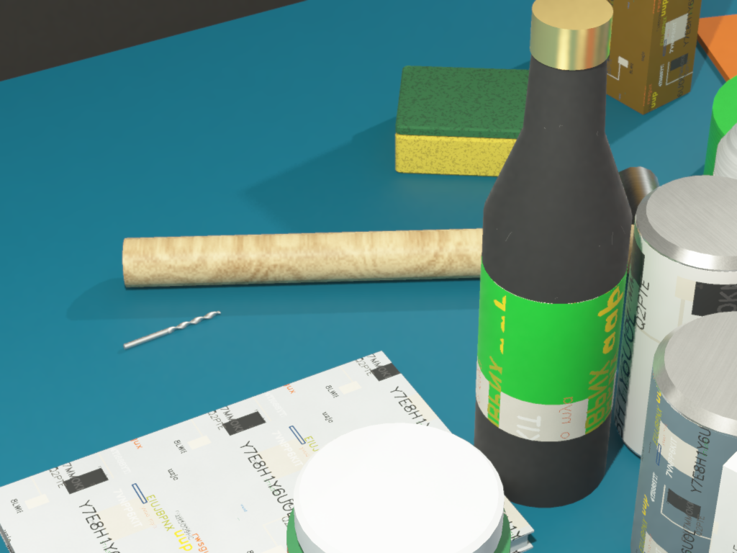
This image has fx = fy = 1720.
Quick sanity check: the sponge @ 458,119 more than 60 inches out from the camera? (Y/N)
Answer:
N
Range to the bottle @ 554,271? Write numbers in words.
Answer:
twenty-seven inches
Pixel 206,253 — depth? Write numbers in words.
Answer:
thirty-four inches
